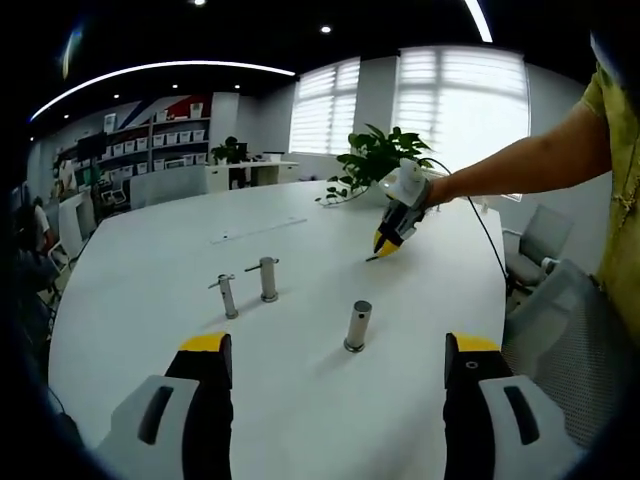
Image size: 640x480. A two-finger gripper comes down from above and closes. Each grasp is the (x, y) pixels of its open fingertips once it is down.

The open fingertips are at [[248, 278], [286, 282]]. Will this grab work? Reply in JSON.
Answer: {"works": true}

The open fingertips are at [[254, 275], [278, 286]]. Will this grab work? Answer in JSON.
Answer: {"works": true}

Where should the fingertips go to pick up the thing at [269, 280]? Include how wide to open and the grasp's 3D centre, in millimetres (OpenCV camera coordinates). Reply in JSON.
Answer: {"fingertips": [[257, 276], [279, 281]], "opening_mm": 35, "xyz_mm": [-94, 51, 283]}

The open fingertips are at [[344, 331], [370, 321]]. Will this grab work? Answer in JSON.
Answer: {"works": true}

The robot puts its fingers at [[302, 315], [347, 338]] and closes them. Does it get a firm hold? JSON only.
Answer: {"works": false, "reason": "slips"}

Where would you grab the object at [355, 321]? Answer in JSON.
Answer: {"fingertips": [[340, 323], [376, 330]]}

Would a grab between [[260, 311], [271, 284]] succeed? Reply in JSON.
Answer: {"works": false, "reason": "misses"}

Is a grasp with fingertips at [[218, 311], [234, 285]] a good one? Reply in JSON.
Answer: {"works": true}

